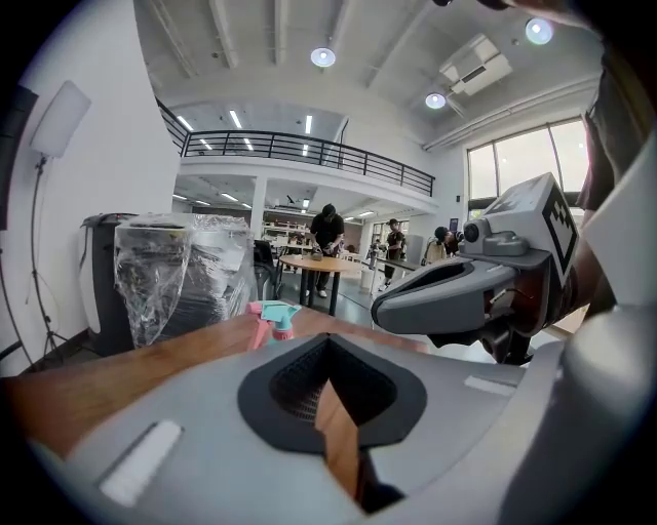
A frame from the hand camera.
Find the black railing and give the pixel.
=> <299, 153>
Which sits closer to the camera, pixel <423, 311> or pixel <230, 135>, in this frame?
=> pixel <423, 311>
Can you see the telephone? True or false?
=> false
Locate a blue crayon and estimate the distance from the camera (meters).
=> not in this picture
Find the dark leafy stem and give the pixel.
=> not in the image
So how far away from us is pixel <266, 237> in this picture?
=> roughly 3.69 metres
